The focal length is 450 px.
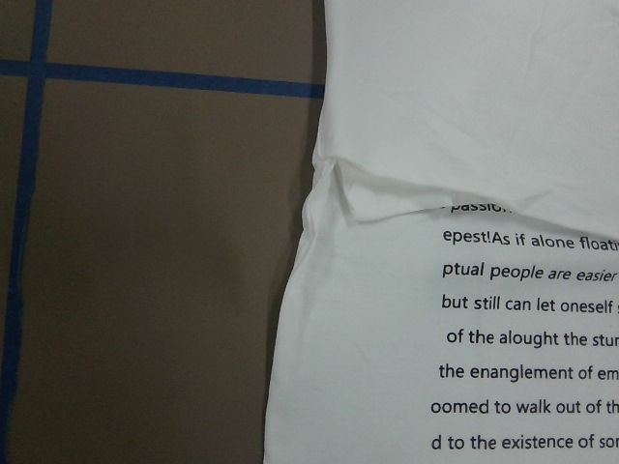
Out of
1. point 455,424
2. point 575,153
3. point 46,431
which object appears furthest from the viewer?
point 575,153

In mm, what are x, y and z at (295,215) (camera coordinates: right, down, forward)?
(-9, -13, 290)

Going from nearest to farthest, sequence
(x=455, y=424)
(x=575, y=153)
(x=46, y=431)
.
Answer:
1. (x=46, y=431)
2. (x=455, y=424)
3. (x=575, y=153)

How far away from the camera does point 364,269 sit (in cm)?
29.0

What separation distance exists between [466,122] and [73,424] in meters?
0.31

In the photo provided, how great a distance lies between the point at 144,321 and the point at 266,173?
0.12m

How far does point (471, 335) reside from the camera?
297 mm

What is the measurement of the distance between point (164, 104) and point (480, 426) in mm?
290

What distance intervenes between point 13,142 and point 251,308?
176mm

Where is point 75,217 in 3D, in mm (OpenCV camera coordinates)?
(-141, -10, 272)

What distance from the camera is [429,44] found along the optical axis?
312mm

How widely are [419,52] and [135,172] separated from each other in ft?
0.67

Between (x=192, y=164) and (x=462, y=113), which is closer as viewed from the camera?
(x=192, y=164)

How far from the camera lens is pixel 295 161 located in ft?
0.96

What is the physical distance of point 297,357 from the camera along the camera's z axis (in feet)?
0.92

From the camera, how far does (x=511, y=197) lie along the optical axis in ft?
1.00

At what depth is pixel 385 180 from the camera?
0.30m

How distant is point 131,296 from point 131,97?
0.12 m

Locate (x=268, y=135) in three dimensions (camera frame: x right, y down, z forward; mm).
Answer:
(-27, -64, 292)

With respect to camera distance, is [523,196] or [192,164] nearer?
[192,164]

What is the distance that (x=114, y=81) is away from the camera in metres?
0.28

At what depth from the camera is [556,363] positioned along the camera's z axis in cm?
30.3

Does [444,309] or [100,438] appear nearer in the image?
[100,438]
